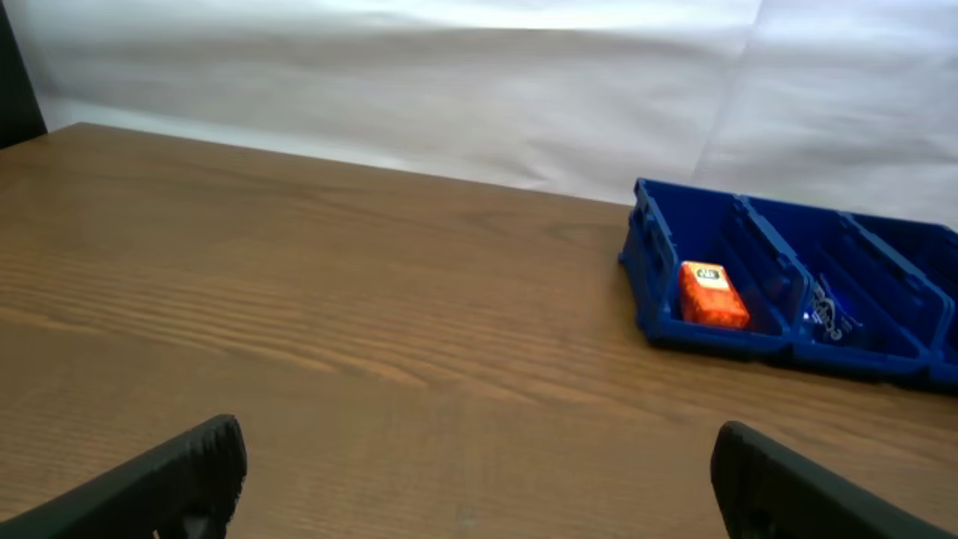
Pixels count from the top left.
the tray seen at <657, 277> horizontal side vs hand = Right.
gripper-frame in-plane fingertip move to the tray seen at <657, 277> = Right 13 cm / down 10 cm.
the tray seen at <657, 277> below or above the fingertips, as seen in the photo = Above.
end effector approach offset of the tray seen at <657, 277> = 27 cm.
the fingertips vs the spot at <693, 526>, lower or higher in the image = Higher.
